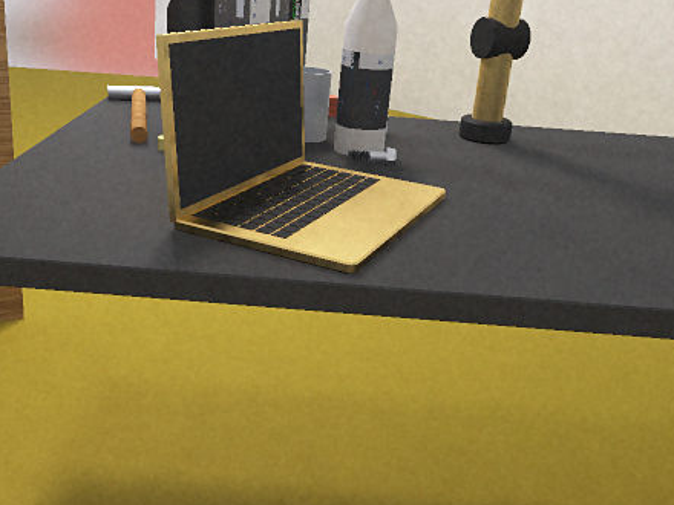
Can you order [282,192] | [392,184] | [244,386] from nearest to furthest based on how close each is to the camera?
[282,192]
[392,184]
[244,386]

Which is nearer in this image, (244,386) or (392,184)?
(392,184)

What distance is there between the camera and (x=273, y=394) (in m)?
1.737

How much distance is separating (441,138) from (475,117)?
2.57 inches

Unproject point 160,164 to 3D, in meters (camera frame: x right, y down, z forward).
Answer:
(-0.236, -0.118, 1.004)

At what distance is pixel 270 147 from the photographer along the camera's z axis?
94.0 centimetres

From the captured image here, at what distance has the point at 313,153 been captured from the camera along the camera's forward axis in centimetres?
112.6

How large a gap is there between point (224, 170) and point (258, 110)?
3.87 inches

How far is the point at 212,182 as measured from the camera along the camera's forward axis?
0.828 meters

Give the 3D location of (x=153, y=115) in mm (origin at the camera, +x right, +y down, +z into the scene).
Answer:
(-312, -234, 1282)

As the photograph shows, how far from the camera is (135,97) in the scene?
1295 millimetres

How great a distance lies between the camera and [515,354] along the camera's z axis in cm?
203.4

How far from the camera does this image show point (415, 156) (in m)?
1.160

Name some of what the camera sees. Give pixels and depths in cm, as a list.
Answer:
- laptop (261, 155): 92.1 cm
- hammer (138, 106): 122.0 cm
- bottle (368, 60): 108.0 cm

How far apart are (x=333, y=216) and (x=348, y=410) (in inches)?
37.81

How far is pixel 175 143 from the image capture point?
2.482 feet

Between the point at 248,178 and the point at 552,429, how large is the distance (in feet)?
3.642

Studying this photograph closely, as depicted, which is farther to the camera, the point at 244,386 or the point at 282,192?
the point at 244,386
